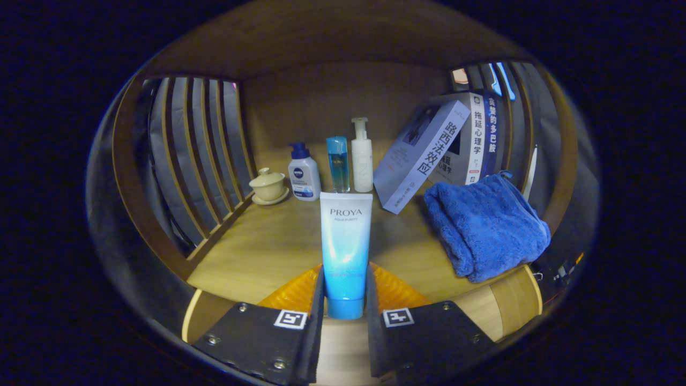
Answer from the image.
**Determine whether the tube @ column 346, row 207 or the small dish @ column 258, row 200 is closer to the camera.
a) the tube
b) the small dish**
a) the tube

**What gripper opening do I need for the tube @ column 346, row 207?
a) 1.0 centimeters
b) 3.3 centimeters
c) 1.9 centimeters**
b) 3.3 centimeters

